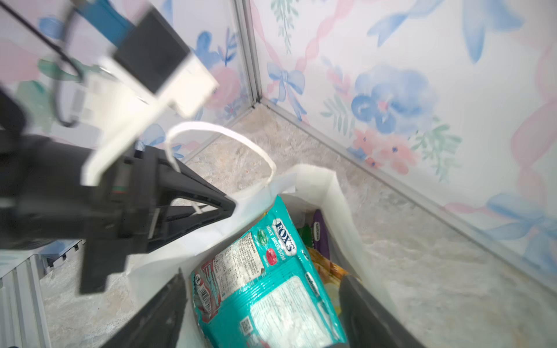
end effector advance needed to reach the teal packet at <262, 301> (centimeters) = 5.9
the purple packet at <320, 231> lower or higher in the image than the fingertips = higher
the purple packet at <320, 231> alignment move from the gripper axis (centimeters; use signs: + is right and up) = 7.8, -9.5
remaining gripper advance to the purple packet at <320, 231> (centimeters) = 14.0
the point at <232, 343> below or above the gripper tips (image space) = below
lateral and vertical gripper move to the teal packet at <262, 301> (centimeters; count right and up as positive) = 0.0, -10.6
